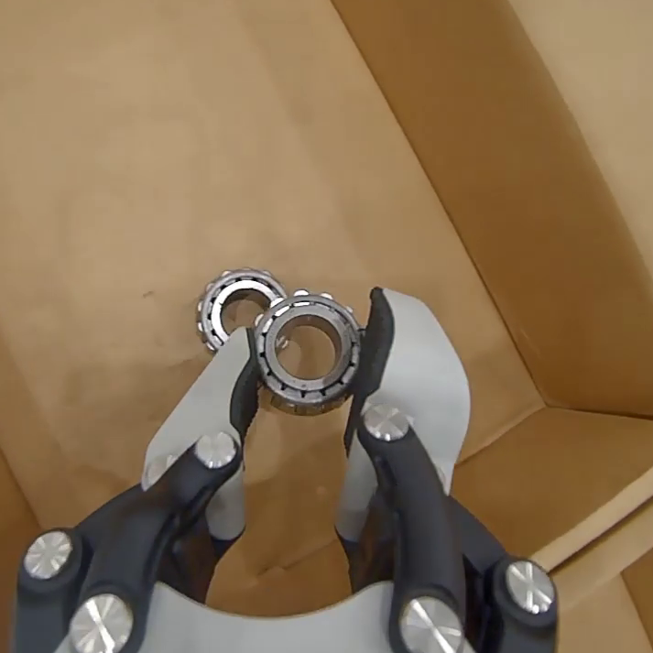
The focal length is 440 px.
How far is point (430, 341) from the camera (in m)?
0.104
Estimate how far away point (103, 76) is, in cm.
17.1
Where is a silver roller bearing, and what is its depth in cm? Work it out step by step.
Location: (298, 395)
Edges: (307, 292), (307, 413)
Size in the image = 413 - 292 = 121 px
Physical size: about 3.5 cm
Depth = focal length * physical size / size in the image = 440 * 3.5 / 121 = 12.7 cm
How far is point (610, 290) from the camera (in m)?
0.130
